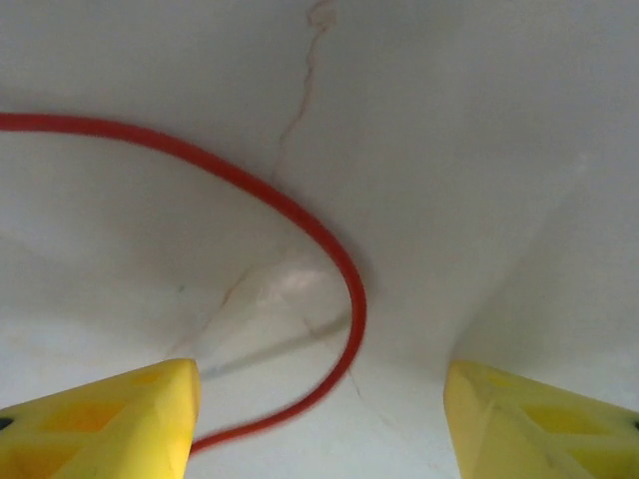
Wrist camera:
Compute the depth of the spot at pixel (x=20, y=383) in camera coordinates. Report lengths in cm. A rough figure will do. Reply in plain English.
The spot at pixel (x=20, y=383) sits about 11 cm away.

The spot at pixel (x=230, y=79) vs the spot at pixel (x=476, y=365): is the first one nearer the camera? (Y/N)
Y

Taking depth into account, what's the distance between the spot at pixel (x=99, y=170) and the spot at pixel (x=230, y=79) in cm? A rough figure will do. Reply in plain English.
The distance is about 3 cm.

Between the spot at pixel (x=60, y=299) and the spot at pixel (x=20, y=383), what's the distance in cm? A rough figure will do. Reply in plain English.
4 cm or so.

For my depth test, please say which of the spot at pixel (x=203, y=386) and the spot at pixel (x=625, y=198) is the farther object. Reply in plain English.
The more distant is the spot at pixel (x=203, y=386).

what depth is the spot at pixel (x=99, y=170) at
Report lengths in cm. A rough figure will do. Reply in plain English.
The spot at pixel (x=99, y=170) sits about 8 cm away.

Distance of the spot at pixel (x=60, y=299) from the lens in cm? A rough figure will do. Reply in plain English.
Looks like 9 cm.

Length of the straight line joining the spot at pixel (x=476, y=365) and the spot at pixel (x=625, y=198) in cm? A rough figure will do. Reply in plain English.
My estimate is 4 cm.

